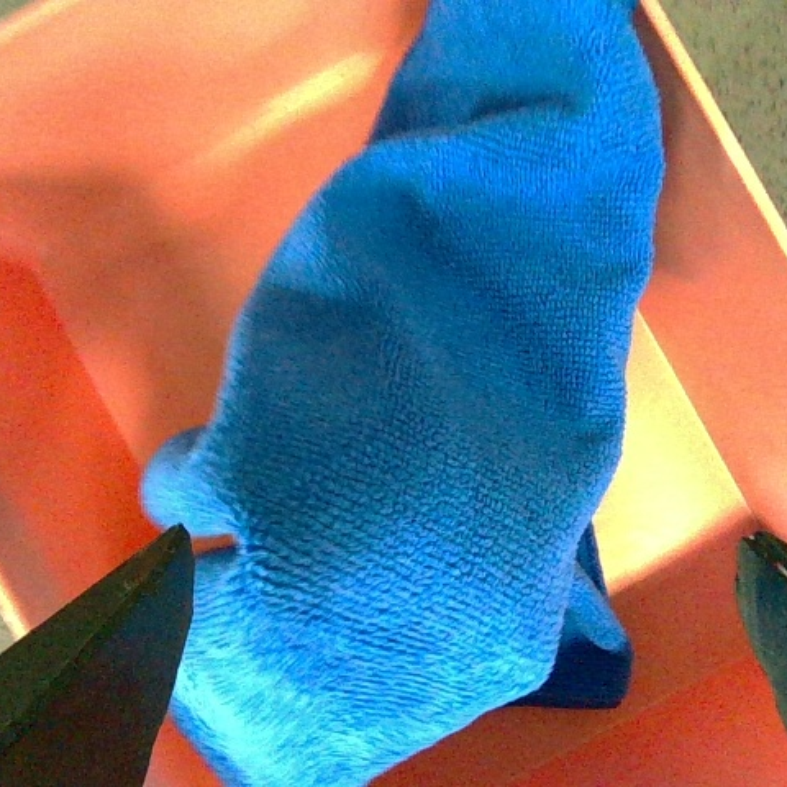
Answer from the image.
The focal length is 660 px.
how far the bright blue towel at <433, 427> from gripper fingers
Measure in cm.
approx. 6.2 centimetres

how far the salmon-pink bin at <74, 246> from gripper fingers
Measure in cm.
approx. 27.2 centimetres

